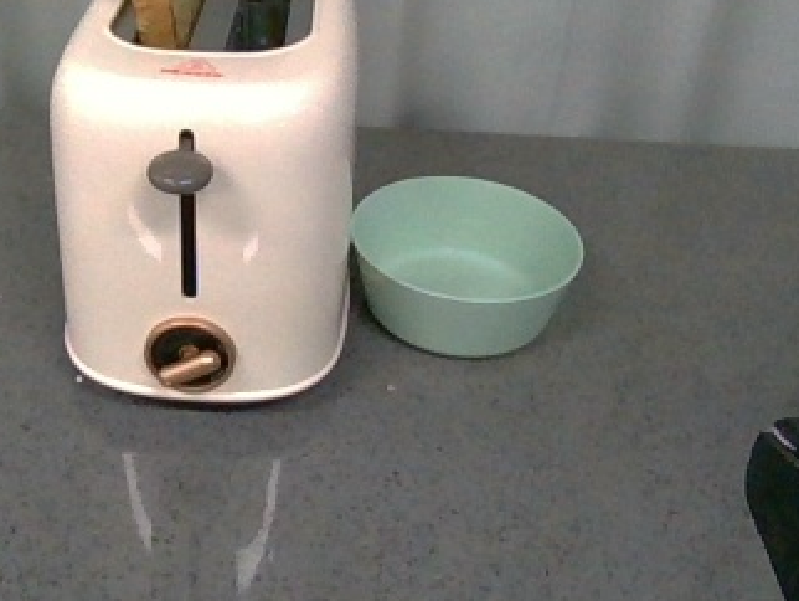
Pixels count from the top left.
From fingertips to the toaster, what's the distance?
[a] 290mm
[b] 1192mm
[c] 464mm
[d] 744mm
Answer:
a
